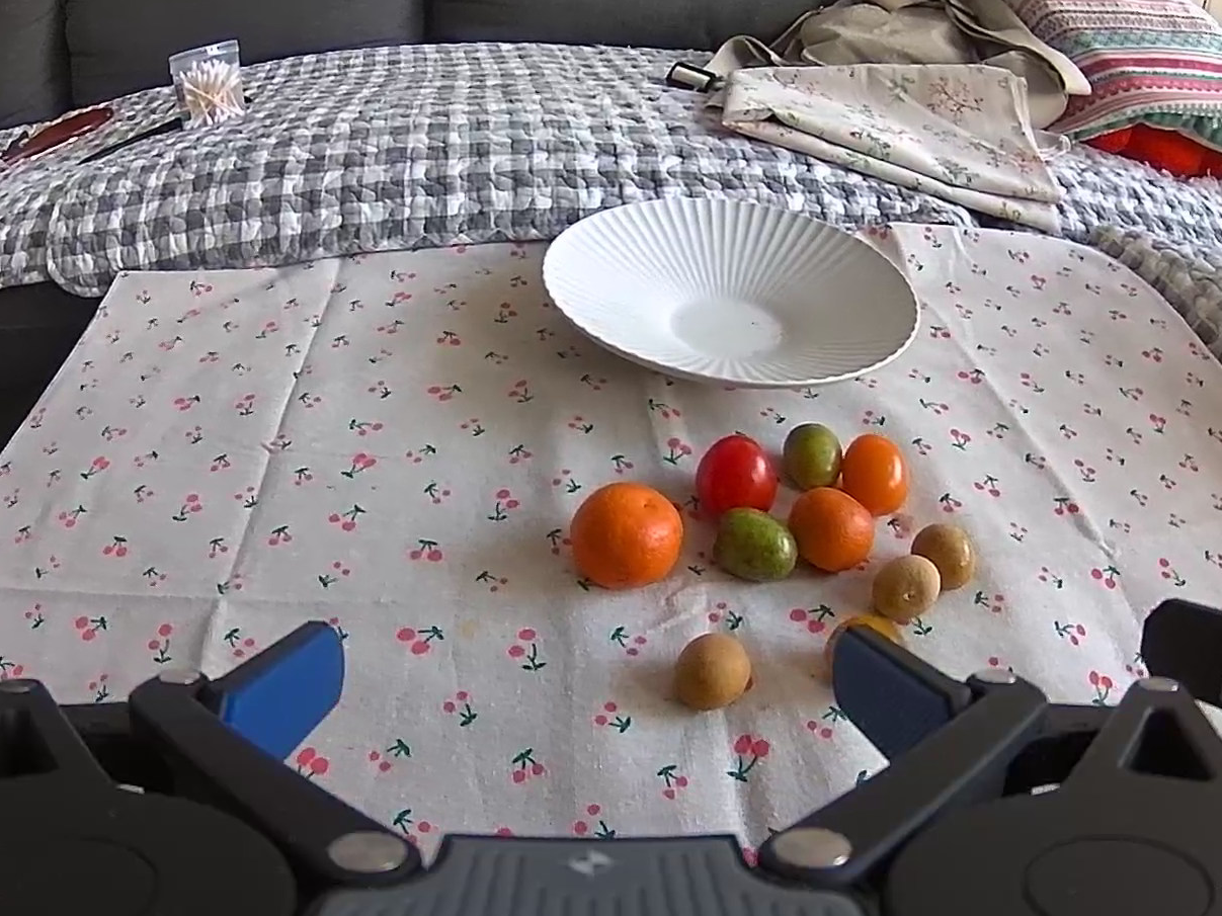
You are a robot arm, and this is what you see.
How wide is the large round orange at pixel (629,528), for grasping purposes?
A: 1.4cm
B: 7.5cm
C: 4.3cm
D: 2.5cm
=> C: 4.3cm
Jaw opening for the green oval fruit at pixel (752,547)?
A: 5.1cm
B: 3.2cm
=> B: 3.2cm
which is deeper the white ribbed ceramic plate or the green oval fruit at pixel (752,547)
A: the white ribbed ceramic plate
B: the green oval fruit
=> A: the white ribbed ceramic plate
